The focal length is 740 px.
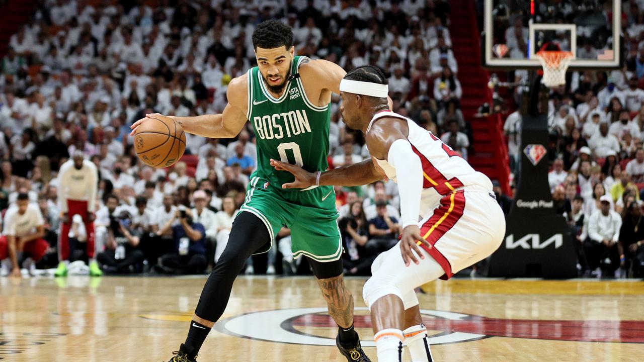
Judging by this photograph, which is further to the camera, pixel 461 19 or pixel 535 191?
pixel 461 19

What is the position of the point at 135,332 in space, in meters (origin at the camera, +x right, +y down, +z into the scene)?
(-1.49, 1.21, 5.89)

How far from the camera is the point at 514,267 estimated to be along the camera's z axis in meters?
10.4

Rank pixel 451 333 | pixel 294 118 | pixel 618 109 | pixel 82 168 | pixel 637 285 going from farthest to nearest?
1. pixel 618 109
2. pixel 82 168
3. pixel 637 285
4. pixel 451 333
5. pixel 294 118

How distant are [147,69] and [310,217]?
13959 mm

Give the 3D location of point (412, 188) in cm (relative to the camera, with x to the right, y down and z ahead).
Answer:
(42, 3, 341)

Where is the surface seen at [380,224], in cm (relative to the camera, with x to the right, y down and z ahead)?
(90, 67, 1140)

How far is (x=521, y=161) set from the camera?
34.1 ft

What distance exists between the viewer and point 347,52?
17.2 metres

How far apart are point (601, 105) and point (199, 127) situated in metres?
12.3

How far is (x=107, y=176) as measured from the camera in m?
14.1

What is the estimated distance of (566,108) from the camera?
1457cm

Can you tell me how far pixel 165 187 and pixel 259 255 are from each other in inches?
114

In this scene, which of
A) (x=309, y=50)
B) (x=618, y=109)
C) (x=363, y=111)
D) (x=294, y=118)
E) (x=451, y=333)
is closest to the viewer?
(x=363, y=111)

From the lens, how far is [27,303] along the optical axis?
770 cm

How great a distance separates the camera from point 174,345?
5285 millimetres

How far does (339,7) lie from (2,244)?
10.5m

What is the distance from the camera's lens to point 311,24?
1806cm

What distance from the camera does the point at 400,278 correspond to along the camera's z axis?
3.48 metres

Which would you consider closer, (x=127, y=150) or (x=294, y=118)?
(x=294, y=118)

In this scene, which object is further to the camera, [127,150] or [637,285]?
[127,150]

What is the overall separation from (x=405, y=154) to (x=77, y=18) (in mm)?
17596

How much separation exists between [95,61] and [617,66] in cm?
1240
